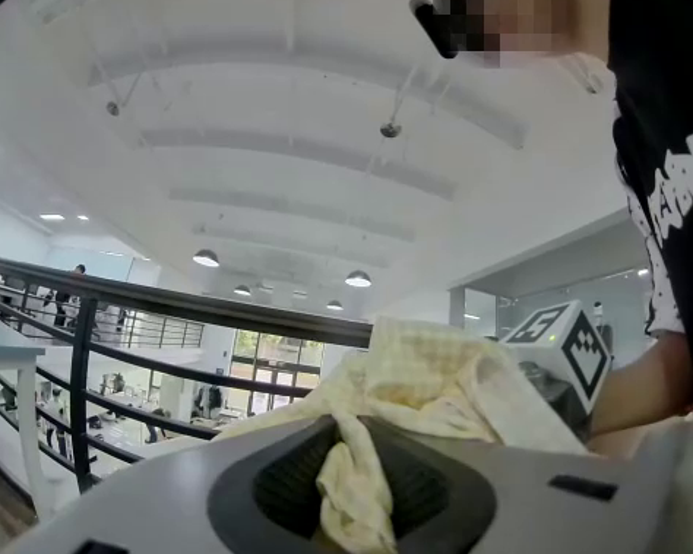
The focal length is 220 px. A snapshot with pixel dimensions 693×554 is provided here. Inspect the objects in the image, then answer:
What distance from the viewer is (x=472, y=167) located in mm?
3094

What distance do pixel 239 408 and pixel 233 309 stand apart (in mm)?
8942

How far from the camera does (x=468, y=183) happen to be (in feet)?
11.23

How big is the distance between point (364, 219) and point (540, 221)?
11.279 feet

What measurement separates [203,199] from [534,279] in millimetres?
6989

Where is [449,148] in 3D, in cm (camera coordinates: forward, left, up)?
(289.9, -146.9, 189.7)

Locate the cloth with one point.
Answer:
(358, 497)

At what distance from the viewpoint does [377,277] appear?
694.6 centimetres

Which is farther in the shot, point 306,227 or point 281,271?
point 281,271

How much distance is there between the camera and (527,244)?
2.15 m

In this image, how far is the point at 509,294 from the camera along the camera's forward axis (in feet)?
13.66

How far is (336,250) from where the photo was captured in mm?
5918

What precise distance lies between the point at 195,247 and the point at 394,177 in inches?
219.74

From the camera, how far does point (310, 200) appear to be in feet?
14.84

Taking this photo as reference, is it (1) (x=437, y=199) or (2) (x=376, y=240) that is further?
(2) (x=376, y=240)

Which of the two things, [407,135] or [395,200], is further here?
[395,200]

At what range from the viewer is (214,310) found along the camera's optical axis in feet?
1.87

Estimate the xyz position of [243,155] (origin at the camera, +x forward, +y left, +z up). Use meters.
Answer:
(3.462, 1.740, 2.134)
